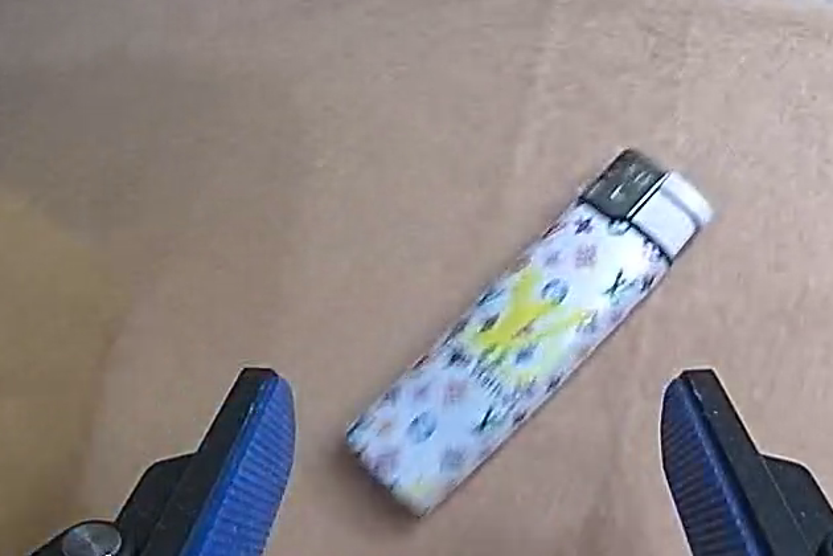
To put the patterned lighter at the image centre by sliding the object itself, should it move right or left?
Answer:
Left
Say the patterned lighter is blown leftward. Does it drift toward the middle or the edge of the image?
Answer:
The middle
